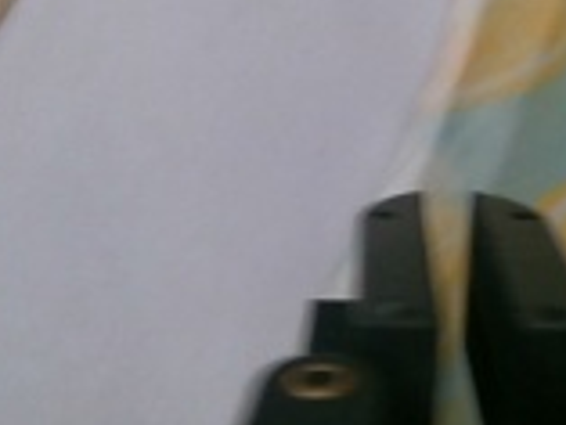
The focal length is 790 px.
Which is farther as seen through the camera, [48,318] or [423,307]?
[48,318]

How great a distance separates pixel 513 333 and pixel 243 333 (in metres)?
0.069

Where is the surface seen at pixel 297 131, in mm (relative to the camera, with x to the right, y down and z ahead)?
(3, -15, 149)

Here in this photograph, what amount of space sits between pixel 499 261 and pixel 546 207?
0.039 m

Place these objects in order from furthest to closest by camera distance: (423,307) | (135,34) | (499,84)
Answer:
1. (135,34)
2. (499,84)
3. (423,307)

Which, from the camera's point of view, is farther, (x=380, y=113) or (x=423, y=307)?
(x=380, y=113)

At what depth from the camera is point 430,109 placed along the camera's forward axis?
0.429ft

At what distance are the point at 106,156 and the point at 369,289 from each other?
0.283 feet

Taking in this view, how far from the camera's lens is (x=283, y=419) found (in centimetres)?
6.4

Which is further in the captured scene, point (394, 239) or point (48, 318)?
point (48, 318)

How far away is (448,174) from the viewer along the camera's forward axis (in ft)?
0.397

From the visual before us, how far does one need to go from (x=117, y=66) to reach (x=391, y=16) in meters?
0.056

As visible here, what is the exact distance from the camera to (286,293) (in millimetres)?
137

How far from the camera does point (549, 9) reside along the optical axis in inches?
5.23

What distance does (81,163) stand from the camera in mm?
154

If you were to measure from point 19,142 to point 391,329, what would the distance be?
107mm

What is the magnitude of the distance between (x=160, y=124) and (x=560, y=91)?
0.247 ft

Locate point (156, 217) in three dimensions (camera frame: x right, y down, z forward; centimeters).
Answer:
(-2.2, 0.1, 14.7)

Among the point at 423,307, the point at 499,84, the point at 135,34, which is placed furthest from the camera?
the point at 135,34

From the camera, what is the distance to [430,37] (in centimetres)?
15.2

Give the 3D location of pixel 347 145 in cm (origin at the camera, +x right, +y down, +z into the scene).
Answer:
(1.3, -1.3, 14.6)

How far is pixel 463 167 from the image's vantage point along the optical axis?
12.0 cm

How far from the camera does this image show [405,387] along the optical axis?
73 mm
